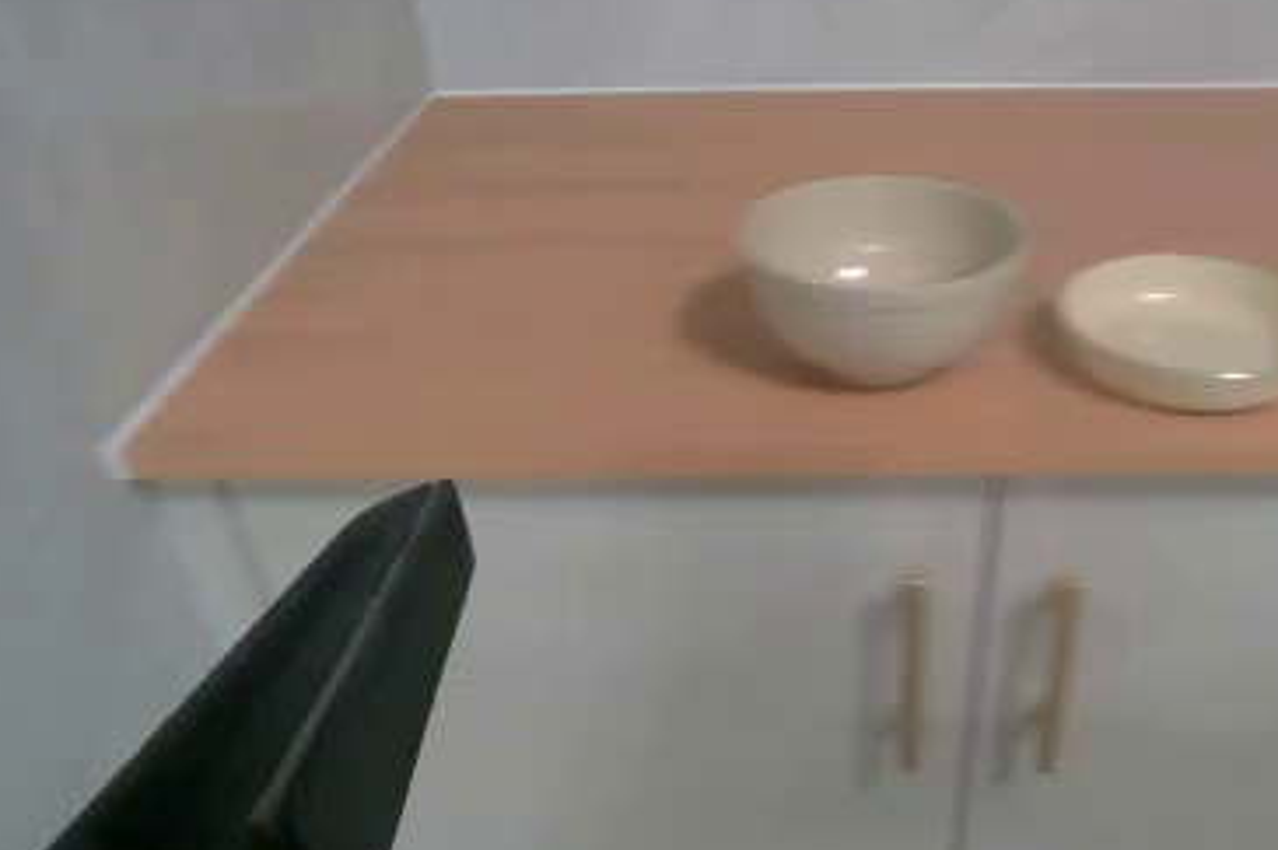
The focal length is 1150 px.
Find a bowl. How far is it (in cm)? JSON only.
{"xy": [877, 253], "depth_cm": 61.3}
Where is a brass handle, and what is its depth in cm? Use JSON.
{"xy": [1066, 585], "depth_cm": 57.7}
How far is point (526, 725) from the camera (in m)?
0.648
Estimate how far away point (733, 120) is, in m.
0.892
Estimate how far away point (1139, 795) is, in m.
0.697
